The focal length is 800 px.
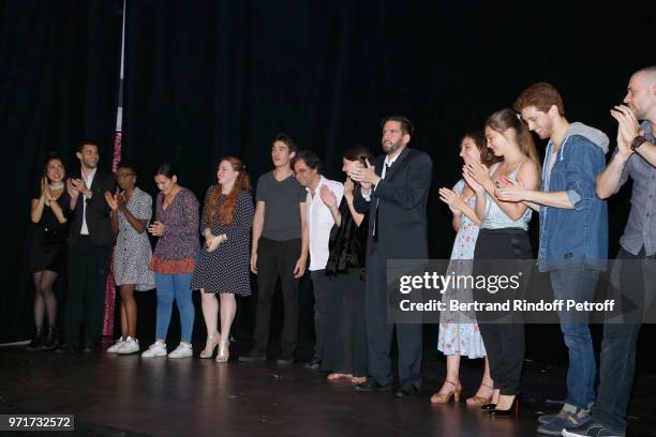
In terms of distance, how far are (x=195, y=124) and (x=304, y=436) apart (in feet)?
15.3

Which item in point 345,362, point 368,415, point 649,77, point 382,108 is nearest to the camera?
point 649,77

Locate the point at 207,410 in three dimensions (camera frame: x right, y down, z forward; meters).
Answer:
(-0.63, 1.00, 4.14)

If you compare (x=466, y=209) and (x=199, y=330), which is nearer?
(x=466, y=209)

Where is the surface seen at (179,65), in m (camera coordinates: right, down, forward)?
(-1.44, -1.48, 7.72)

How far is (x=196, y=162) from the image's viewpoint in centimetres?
768

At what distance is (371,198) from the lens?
189 inches

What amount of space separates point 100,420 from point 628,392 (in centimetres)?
247

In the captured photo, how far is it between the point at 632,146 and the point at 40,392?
351 centimetres

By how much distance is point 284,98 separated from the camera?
734 centimetres

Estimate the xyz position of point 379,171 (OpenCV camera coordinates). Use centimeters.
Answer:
(31, -28, 480)

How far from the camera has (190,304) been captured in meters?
6.20

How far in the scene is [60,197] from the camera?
6516 millimetres

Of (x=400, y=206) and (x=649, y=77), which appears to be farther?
(x=400, y=206)

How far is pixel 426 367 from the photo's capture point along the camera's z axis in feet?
19.1

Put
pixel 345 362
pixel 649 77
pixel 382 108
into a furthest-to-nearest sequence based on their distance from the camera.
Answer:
1. pixel 382 108
2. pixel 345 362
3. pixel 649 77

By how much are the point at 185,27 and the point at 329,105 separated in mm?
1791

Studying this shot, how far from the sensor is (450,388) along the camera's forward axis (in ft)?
14.7

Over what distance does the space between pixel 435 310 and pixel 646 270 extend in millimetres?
1869

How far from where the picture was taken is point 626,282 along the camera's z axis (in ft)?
11.0

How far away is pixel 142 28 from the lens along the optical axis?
25.5 ft

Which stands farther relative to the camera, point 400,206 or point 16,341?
point 16,341

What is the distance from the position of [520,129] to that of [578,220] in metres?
0.64
